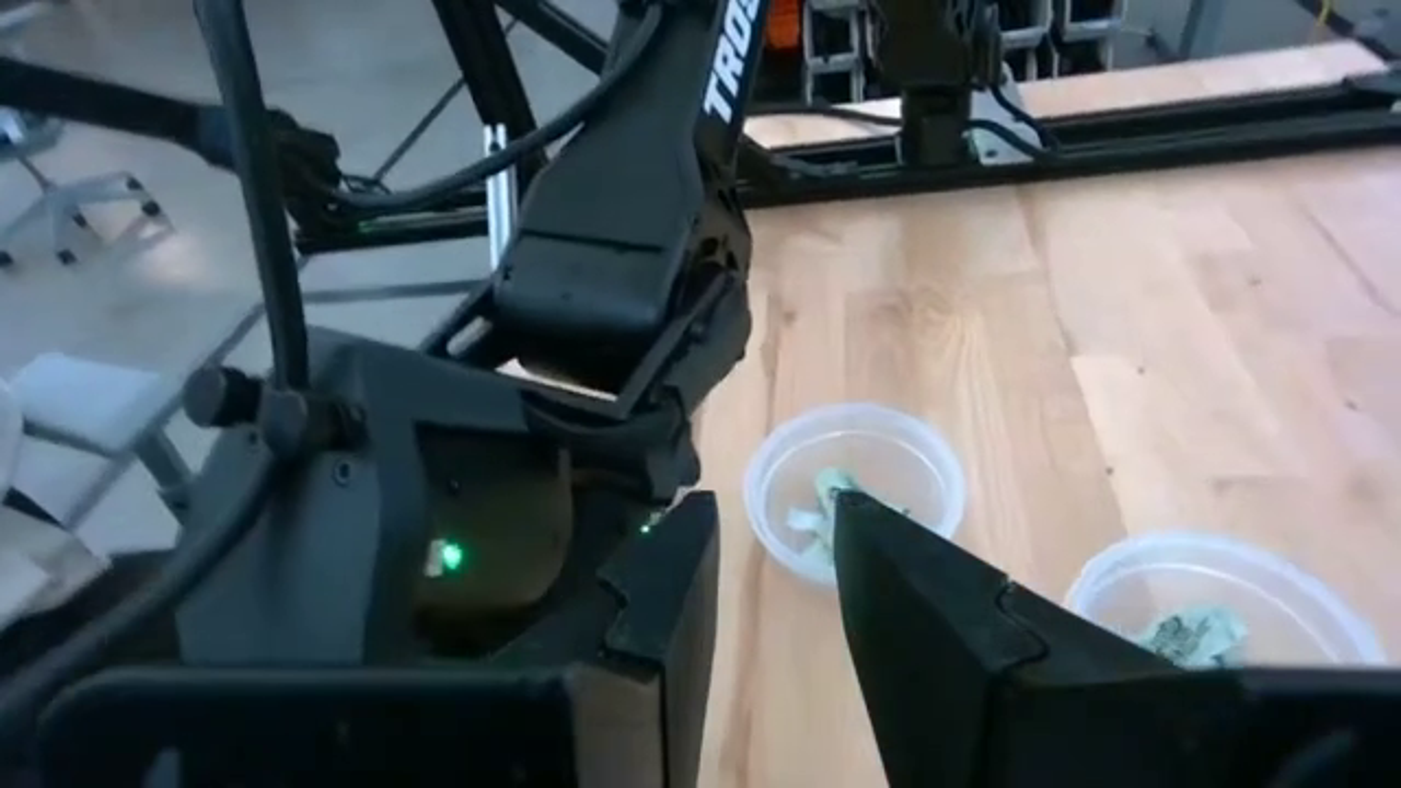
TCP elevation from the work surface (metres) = 0.249
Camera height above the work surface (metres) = 0.341
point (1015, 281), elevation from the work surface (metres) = 0.000
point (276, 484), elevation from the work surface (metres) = 0.242
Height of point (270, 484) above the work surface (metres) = 0.242
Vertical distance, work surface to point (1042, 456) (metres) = 0.000
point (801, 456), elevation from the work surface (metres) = 0.033
